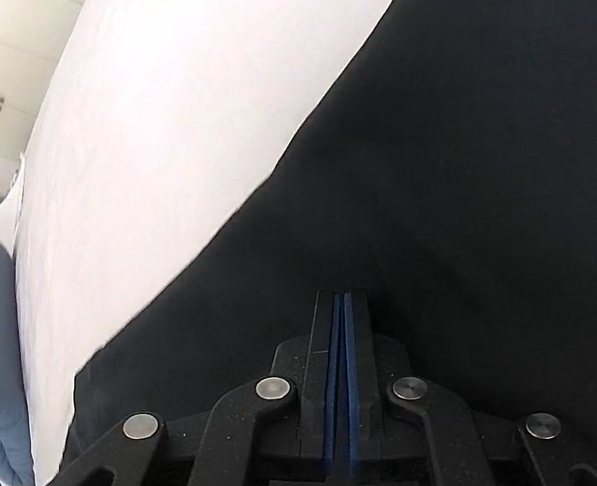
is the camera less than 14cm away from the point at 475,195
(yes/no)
Yes

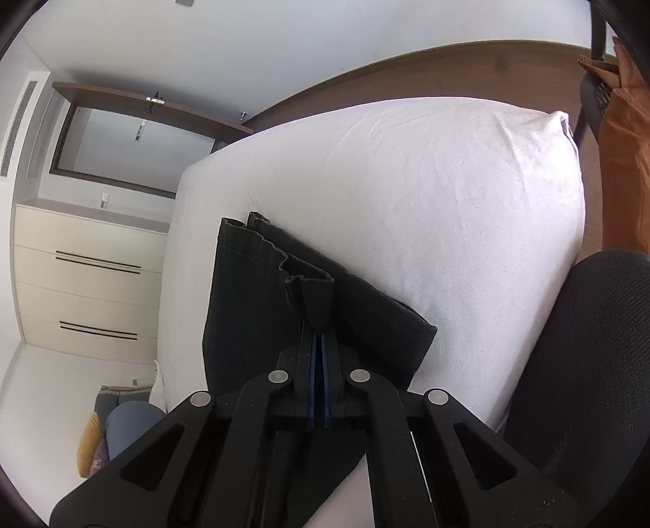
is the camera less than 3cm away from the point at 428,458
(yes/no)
No

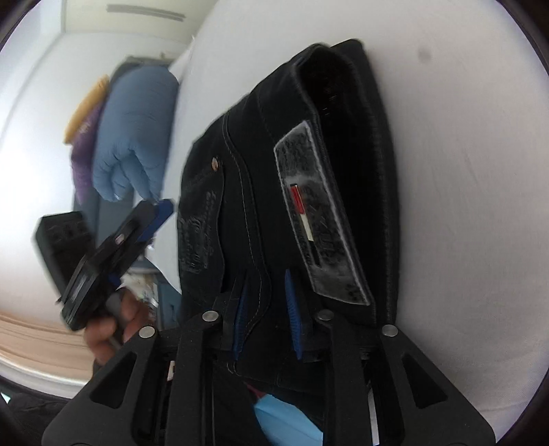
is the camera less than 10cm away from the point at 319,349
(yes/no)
Yes

